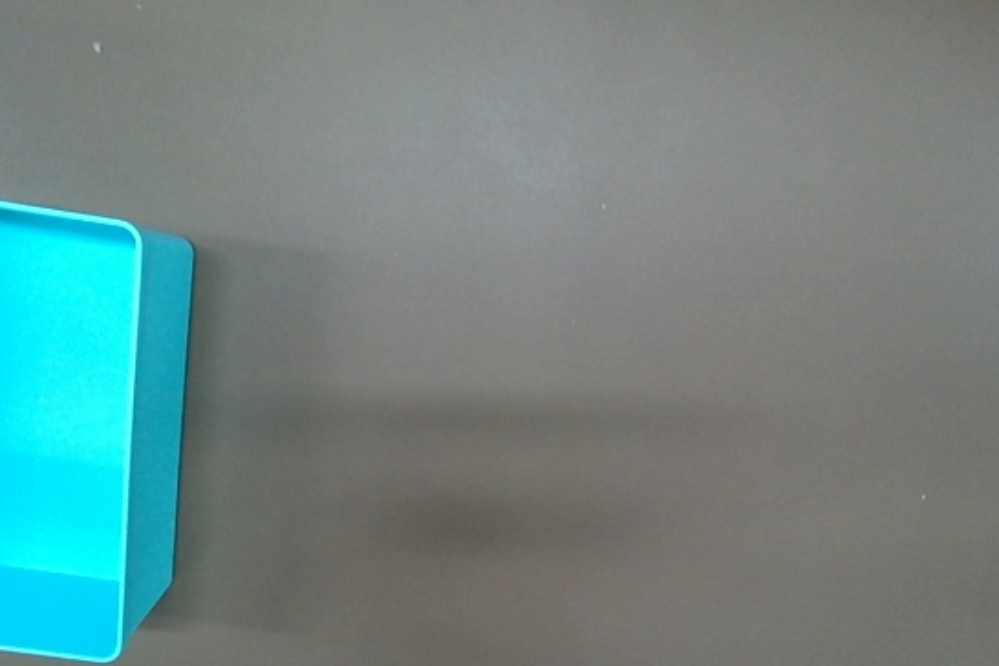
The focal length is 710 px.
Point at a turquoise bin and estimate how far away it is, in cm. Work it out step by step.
Position in the image: (59, 304)
Endpoints: (36, 653), (65, 213)
Apparent size = √((65 - 36)² + (653 - 213)²) = 441 px
Actual size ≈ 33.5 cm
Depth = focal length · actual size / apparent size = 710 · 33.5 / 441 = 53.9 cm
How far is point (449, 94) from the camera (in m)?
0.534
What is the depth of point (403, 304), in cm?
56.8
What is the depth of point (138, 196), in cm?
54.5
